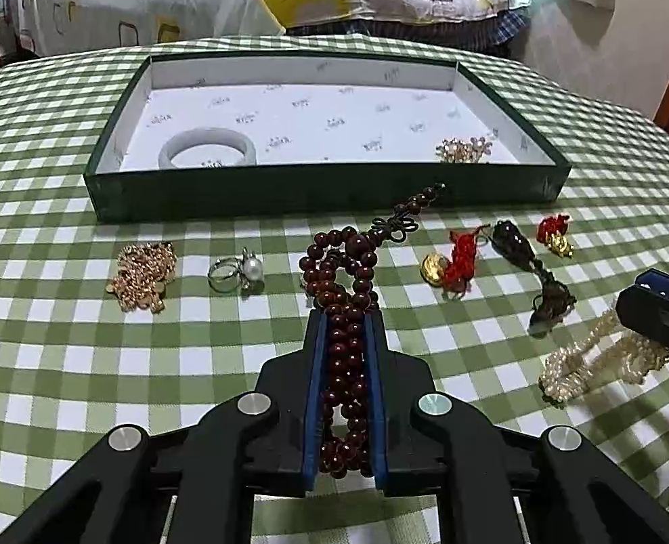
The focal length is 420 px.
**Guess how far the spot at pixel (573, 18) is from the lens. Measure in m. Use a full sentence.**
The distance from the camera to the spot at pixel (573, 18) is 1.290 m.

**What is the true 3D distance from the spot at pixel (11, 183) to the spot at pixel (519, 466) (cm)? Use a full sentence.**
The segment joining the spot at pixel (11, 183) and the spot at pixel (519, 466) has a length of 34.3 cm.

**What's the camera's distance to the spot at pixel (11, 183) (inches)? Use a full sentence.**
Relative to the camera, the spot at pixel (11, 183) sits at a depth of 9.5 in.

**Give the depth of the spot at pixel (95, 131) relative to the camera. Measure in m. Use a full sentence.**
The spot at pixel (95, 131) appears at a camera distance of 0.300 m.

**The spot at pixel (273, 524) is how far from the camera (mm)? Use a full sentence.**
Looking through the camera, the spot at pixel (273, 524) is about 132 mm away.

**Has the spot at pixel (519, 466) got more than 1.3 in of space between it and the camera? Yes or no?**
yes

